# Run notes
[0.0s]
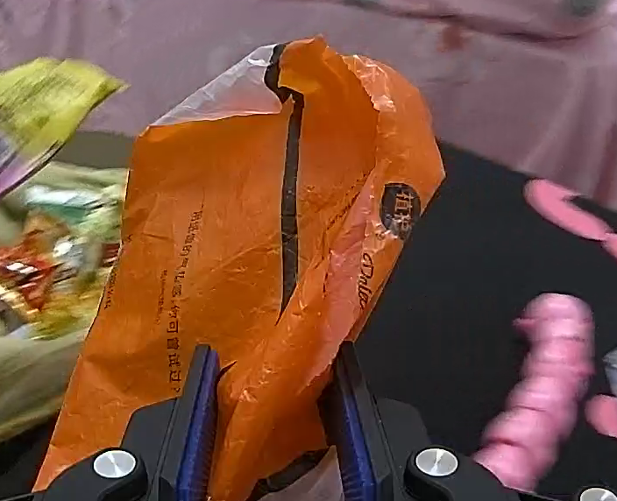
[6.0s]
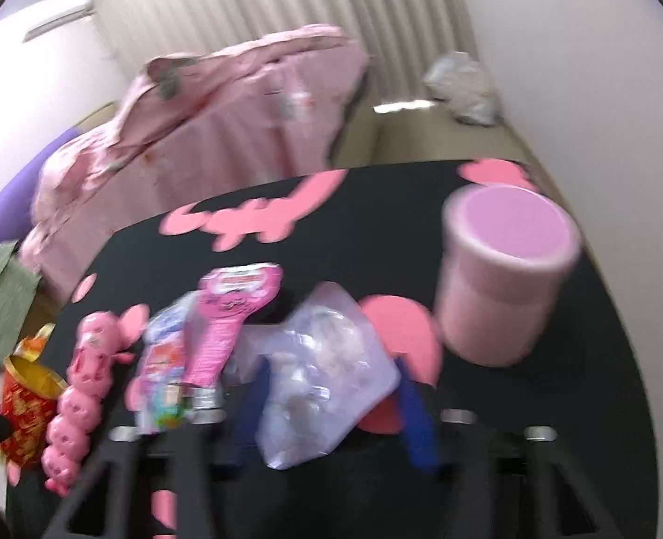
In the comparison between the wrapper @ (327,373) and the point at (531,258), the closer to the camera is the point at (531,258).
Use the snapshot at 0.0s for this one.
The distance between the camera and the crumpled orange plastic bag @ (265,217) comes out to 122 mm.
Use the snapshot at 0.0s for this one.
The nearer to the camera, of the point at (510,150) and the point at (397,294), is the point at (397,294).
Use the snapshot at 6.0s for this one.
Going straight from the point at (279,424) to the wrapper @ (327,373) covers 32 mm.
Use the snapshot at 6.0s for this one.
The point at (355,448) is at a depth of 105 mm.
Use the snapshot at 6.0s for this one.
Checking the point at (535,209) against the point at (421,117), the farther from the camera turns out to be the point at (421,117).
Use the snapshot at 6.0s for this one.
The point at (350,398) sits 114 mm from the camera.
